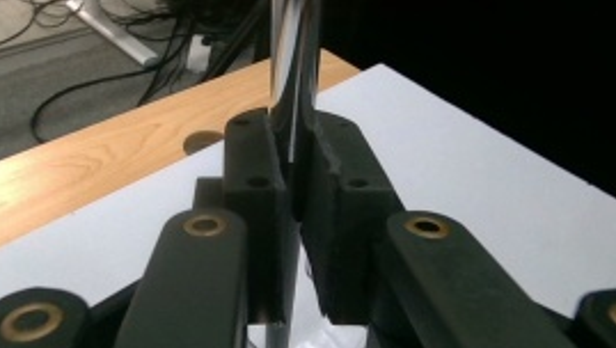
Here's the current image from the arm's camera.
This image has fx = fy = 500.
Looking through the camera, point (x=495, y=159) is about 50.4 cm away.
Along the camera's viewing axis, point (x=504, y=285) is 6.9 cm out.
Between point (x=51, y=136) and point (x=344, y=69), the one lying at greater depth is point (x=51, y=136).
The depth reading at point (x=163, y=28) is 190.4 cm.
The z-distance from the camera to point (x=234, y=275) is 6.8 cm.
